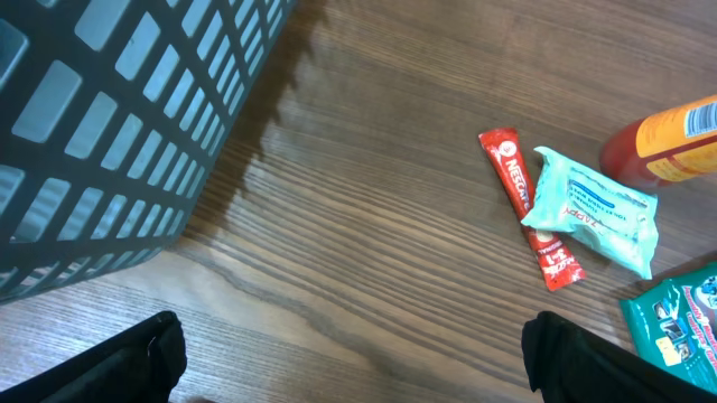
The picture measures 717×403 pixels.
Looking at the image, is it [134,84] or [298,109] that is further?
[298,109]

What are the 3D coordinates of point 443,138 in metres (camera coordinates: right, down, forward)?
(0.077, -0.060, 0.341)

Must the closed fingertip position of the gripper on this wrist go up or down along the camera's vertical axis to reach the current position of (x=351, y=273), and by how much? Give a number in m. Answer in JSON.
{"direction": "down", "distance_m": 0.028}

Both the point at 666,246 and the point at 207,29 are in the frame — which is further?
the point at 666,246

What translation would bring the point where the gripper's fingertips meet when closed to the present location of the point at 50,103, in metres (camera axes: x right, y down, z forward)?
(-0.106, -0.068, 0.029)

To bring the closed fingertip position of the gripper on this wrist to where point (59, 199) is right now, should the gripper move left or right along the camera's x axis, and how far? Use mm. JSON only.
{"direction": "left", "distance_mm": 124}

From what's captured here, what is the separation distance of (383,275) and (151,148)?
20.3 cm

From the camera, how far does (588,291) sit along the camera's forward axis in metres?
0.33

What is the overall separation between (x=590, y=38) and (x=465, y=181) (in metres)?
0.20

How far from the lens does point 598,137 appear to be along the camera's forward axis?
349 millimetres

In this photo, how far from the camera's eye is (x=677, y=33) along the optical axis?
37.2cm

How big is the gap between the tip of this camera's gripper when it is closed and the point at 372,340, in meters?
0.23

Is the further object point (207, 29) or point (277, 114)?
point (277, 114)

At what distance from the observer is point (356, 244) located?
1.055ft

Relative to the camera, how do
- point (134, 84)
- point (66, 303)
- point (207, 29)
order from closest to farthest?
point (134, 84) → point (207, 29) → point (66, 303)

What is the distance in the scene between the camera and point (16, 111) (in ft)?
0.38

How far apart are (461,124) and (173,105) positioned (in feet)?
0.81

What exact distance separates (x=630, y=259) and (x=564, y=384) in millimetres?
284

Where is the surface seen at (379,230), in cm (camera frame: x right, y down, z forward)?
(1.7, 2.4, 32.4)

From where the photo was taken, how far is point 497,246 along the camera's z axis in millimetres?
328

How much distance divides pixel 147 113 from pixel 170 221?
0.12m

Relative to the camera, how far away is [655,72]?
0.36 metres

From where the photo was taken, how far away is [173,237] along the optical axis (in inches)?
11.58

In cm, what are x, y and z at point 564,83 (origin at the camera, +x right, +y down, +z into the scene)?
(20.1, -11.8, 35.6)

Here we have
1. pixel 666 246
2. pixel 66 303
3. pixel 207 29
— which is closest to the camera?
pixel 207 29

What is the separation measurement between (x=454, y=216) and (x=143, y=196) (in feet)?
0.80

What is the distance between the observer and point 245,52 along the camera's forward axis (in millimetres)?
270
